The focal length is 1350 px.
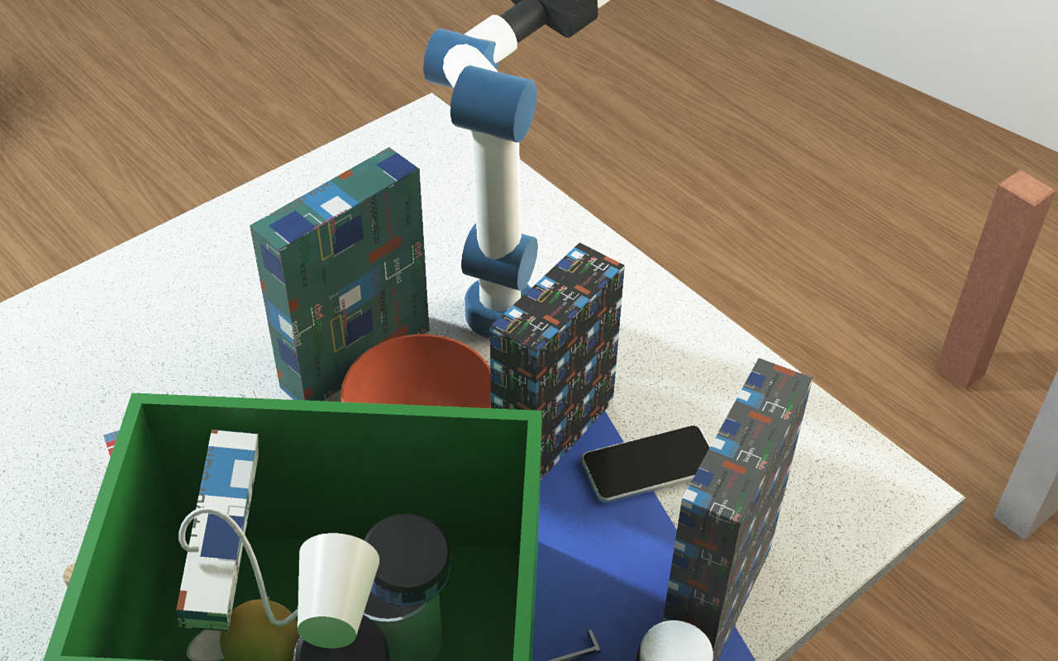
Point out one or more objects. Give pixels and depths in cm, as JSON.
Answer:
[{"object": "phone", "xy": [645, 463], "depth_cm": 152.8}, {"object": "box", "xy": [736, 503], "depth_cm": 115.5}]

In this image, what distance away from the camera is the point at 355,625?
117.3 centimetres

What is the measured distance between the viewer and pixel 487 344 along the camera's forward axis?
1665mm

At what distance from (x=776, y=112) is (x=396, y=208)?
2091 millimetres

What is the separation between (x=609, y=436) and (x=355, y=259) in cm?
35.6

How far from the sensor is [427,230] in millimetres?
1806

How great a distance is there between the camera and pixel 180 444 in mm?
1349

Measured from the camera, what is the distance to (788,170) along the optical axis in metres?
3.24

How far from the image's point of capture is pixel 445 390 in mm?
1602

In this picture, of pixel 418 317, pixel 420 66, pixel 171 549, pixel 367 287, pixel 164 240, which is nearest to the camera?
pixel 171 549

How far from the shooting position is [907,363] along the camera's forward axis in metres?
2.82

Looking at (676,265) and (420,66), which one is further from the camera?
(420,66)

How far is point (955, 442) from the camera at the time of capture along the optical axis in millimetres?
2671

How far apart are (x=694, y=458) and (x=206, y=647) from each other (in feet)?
1.87

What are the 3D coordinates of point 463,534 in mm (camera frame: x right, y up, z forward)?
(-70, -217, 1439)

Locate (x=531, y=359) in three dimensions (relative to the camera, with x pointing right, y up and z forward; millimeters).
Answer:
(2, -30, 1363)

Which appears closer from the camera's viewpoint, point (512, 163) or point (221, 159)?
point (512, 163)

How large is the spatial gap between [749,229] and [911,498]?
164.3 centimetres
